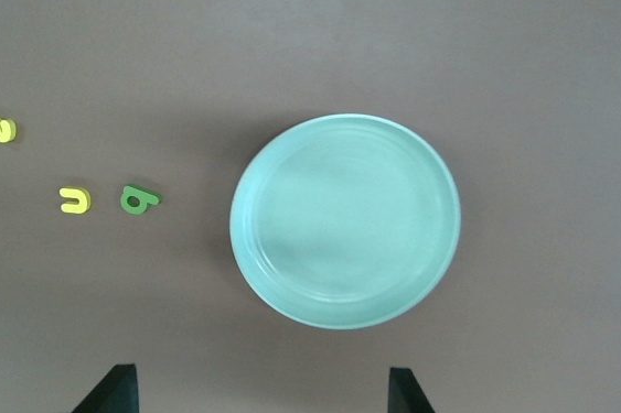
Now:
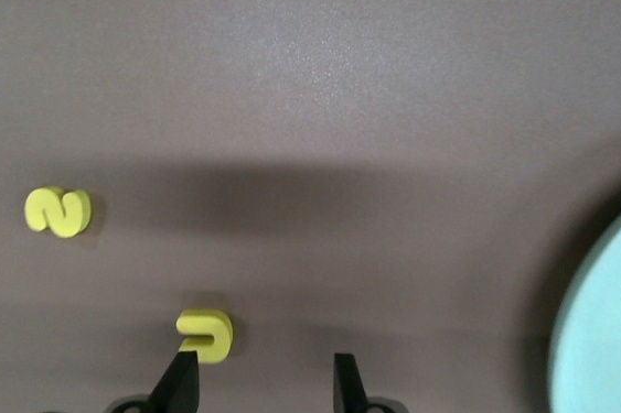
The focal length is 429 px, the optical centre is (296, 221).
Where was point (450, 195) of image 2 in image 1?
[195, 137]
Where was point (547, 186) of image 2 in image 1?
[243, 136]
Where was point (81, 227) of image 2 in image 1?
[10, 138]
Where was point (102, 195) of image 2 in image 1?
[21, 122]
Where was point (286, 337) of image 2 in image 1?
[117, 204]
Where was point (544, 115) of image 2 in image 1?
[239, 100]
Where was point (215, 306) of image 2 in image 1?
[81, 185]
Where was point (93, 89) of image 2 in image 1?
[15, 68]
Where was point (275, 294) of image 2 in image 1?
[111, 181]
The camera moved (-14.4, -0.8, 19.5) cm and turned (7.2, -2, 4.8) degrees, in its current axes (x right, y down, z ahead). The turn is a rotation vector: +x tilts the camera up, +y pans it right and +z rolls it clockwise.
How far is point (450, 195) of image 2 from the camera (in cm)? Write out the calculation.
Match in image 1: (195, 137)
Lens distortion: small
With the camera's turn undone = (195, 137) rotated by (-7.2, 2, -4.8) degrees = (208, 200)
Disparity in x = 208 - 450 = -242 px
Pixels from centre = 208 - 296 = -88 px
Depth = (focal length * move right - pixels from centre * move ahead) / disparity = (429 * (-14.4) - (-88) * 19.5) / (-242) = (-6177.6 - (-1716)) / (-242) = -4461.6 / (-242) = 18.4 cm
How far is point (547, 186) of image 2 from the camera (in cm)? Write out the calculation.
Match in image 1: (243, 136)
Lens distortion: small
With the camera's turn undone = (243, 136) rotated by (-7.2, 2, -4.8) degrees = (254, 195)
Disparity in x = 254 - 547 = -293 px
Pixels from centre = 254 - 296 = -42 px
Depth = (focal length * move right - pixels from centre * move ahead) / disparity = (429 * (-14.4) - (-42) * 19.5) / (-293) = (-6177.6 - (-819)) / (-293) = -5358.6 / (-293) = 18.3 cm
